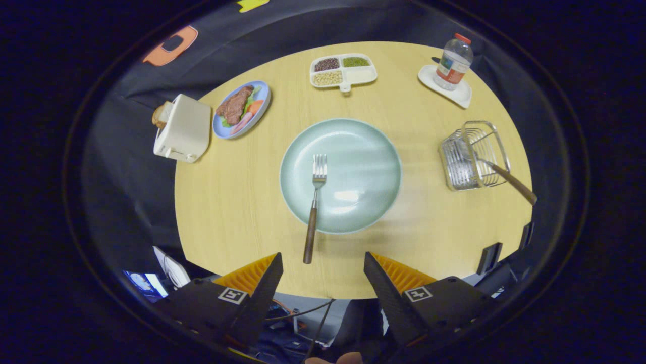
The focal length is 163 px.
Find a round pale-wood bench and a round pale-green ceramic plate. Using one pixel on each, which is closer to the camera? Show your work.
Round pale-wood bench: at (237, 202), depth ≈ 32.6 cm
Round pale-green ceramic plate: at (363, 166), depth ≈ 26.5 cm
Comparison: 26.5 < 32.6
Closer: round pale-green ceramic plate
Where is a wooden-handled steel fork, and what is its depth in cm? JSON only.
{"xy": [313, 207], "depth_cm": 26.0}
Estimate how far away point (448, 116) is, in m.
0.238
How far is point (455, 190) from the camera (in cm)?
21.6
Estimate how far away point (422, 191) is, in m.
0.238
